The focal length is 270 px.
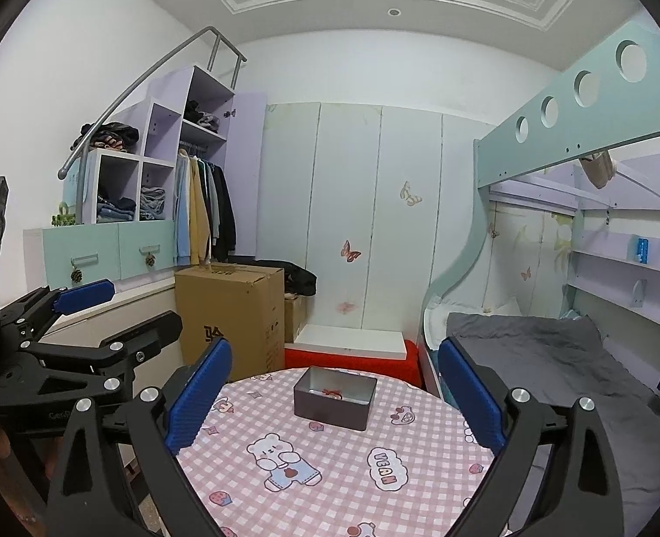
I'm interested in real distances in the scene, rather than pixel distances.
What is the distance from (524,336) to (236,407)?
1.432 meters

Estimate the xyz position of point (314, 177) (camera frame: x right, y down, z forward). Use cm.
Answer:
(-9.8, -56.9, 162.6)

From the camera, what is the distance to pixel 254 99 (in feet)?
5.017

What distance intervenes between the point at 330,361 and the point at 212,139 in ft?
5.119

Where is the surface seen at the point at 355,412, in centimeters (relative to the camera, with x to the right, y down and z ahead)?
(4.4, 25.5, 43.0)

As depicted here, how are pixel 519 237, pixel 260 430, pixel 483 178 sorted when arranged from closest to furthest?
1. pixel 260 430
2. pixel 483 178
3. pixel 519 237

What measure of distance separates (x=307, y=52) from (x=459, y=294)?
200.4cm

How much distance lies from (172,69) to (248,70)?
0.596 metres

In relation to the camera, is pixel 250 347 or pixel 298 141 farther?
pixel 298 141

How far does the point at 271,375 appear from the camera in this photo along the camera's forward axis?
599mm

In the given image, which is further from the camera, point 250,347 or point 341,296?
point 341,296

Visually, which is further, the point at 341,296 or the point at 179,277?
the point at 341,296

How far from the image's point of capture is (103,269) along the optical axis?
30.99 inches

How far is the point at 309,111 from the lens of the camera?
1.560 m

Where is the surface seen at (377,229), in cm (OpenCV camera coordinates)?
(29.0, -23.7, 161.8)

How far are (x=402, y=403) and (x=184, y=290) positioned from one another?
1.008m

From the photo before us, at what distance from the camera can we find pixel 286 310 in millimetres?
1425

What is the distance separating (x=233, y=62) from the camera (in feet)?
5.155

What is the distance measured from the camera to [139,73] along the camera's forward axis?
947mm

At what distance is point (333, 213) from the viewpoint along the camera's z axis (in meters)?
1.644

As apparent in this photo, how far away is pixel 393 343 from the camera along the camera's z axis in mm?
1507

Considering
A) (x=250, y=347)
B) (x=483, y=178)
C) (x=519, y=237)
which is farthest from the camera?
(x=519, y=237)

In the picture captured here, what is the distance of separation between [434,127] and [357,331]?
1.399 meters
